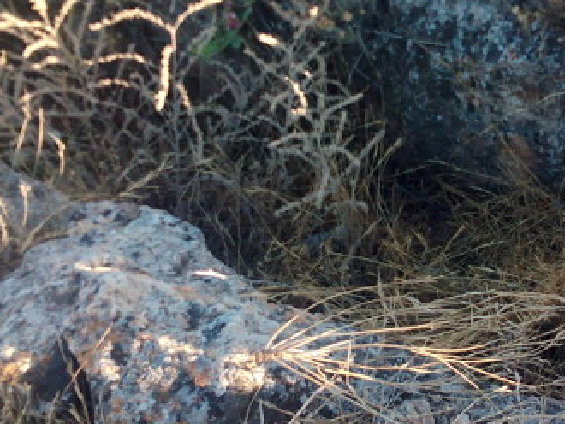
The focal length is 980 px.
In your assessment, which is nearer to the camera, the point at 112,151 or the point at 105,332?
the point at 105,332

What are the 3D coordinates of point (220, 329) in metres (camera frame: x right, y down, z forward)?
(-0.15, 0.28, 2.43)

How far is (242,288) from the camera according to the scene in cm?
264

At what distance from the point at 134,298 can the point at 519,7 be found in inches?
55.2

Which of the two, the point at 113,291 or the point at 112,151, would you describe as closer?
the point at 113,291

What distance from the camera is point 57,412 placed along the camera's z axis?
7.98ft

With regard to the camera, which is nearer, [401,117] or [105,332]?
[105,332]

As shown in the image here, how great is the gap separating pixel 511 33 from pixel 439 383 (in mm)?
1173

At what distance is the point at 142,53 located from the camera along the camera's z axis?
11.3ft

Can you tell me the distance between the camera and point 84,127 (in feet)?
11.1

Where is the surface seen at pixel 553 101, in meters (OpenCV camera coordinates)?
(0.82, -0.33, 2.89)

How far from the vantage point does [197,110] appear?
10.3 ft

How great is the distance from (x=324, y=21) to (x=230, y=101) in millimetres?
483

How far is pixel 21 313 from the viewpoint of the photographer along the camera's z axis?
2581mm

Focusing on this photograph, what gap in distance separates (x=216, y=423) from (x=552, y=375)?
84 cm

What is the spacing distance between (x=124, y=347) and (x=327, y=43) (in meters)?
1.23

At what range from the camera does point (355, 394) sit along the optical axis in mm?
2276

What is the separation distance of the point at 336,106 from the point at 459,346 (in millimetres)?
812

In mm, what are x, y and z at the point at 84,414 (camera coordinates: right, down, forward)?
(-457, 475, 2418)

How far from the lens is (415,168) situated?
10.6 feet

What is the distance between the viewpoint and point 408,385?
2280 millimetres
